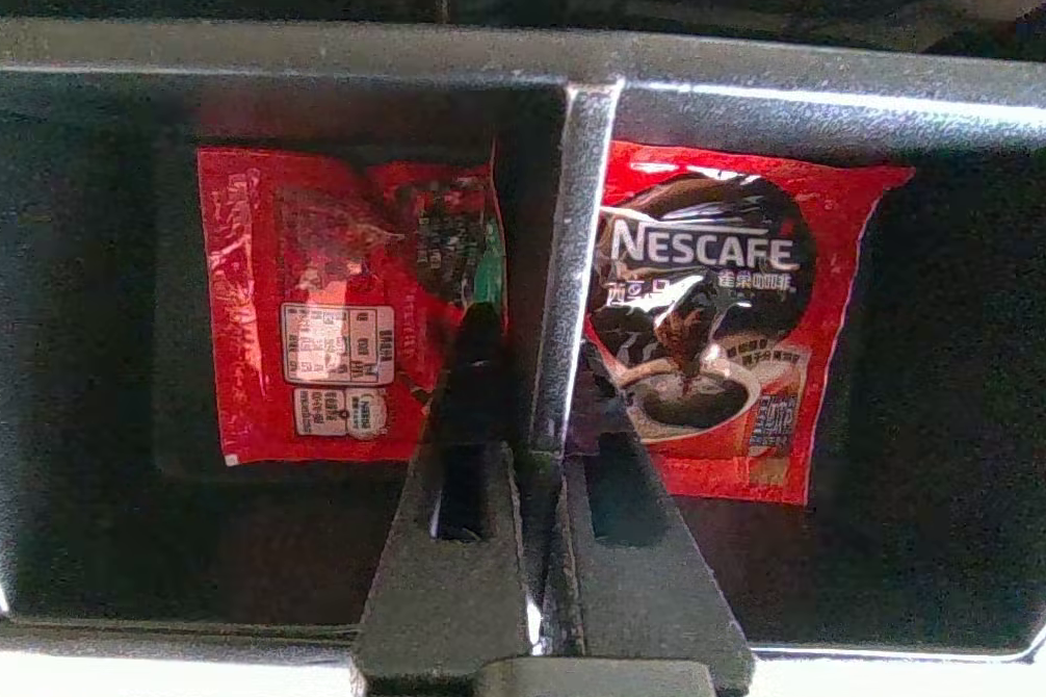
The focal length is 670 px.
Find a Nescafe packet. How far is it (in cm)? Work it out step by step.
Location: (355, 254)
Edge pixels: (349, 164), (358, 459)
Size in pixels = √((358 − 349)² + (459 − 164)²) = 295 px
True size ≈ 5.7 cm
Depth = focal length × true size / size in pixels = 670 × 5.7 / 295 = 12.9 cm
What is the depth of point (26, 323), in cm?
9.9
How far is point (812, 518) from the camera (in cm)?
13.8
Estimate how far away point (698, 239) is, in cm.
12.1
